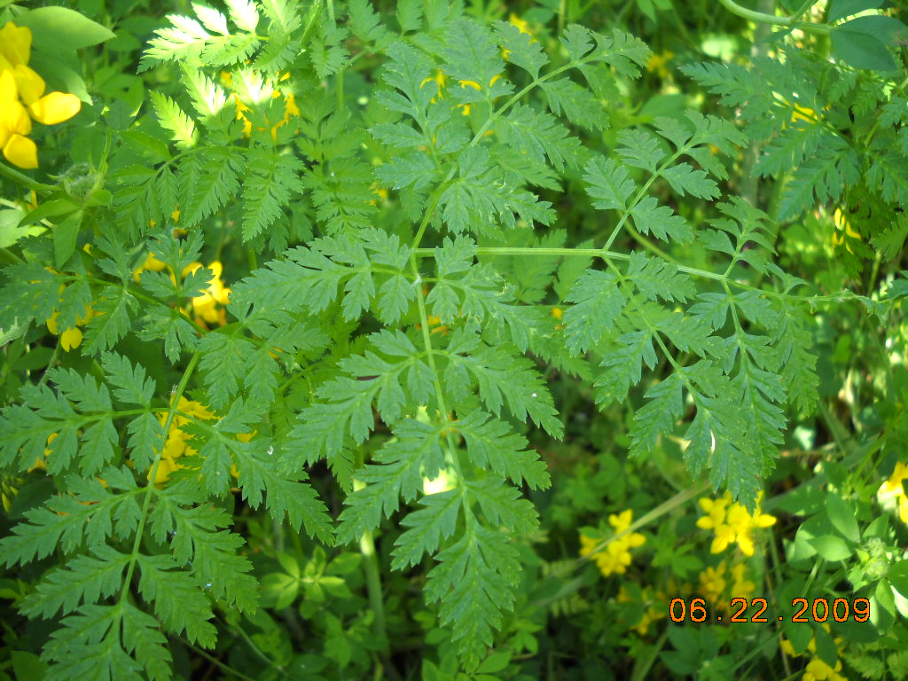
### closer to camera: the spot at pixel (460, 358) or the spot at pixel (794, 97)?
the spot at pixel (460, 358)

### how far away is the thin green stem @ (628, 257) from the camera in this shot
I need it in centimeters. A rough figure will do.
about 31 cm

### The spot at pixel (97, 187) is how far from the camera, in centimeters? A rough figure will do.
about 32 cm

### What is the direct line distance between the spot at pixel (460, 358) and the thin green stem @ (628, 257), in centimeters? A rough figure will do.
about 6 cm

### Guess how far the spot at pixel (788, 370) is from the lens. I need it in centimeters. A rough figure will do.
about 32 cm

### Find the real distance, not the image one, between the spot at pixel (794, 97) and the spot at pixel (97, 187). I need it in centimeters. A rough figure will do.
about 24 cm

